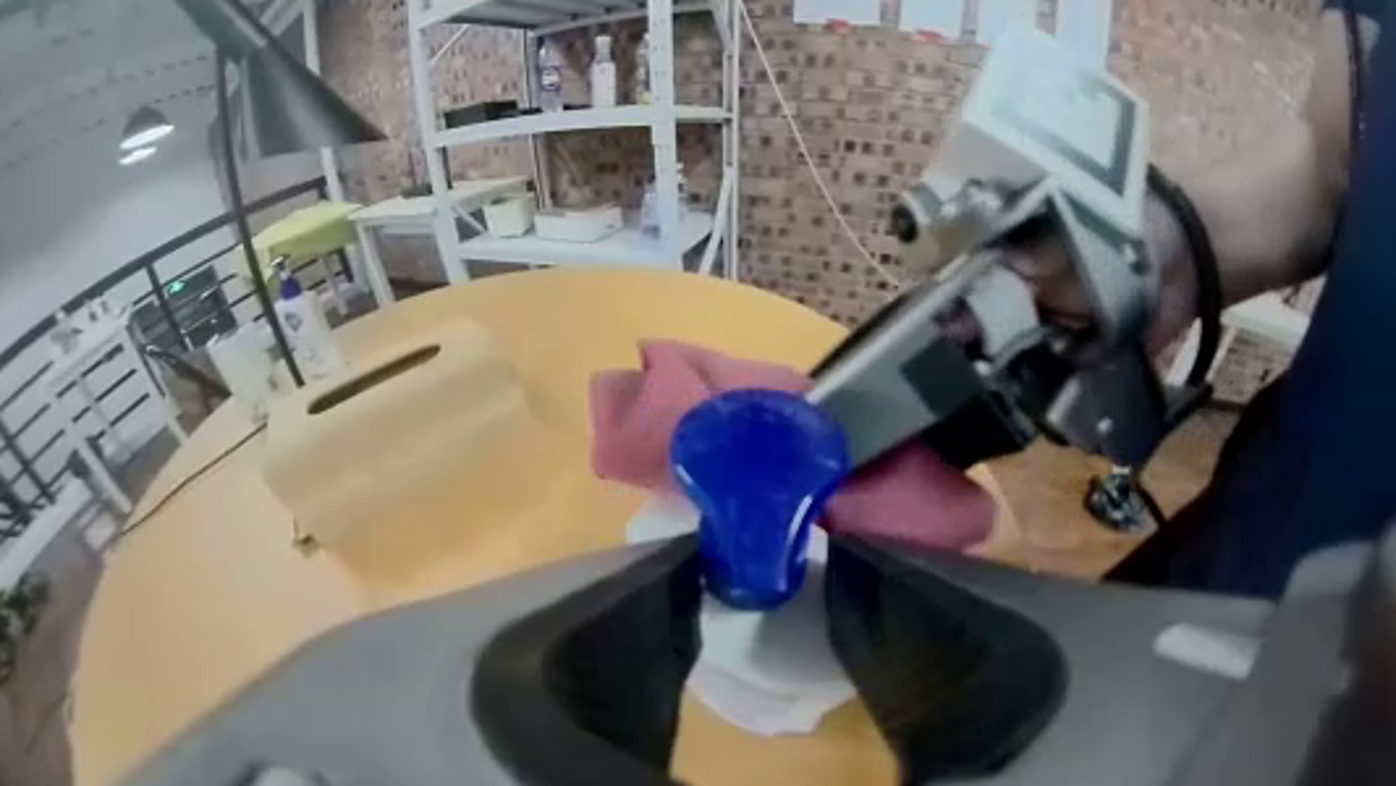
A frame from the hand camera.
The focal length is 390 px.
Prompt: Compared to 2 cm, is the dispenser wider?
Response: yep

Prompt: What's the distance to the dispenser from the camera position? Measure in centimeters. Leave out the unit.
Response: 9.7

